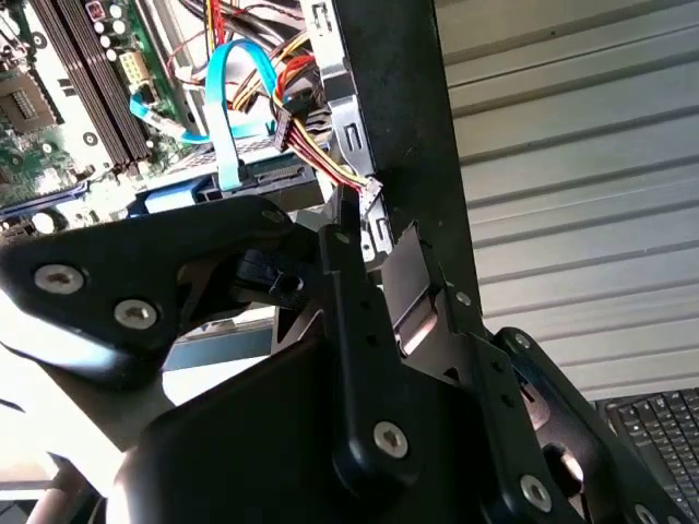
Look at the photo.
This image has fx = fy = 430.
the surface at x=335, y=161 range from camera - 7.9 inches
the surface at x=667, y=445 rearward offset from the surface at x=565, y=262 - 8.2 inches
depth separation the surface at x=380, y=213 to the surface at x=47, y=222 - 7.1 inches
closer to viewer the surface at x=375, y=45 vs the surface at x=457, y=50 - the surface at x=375, y=45
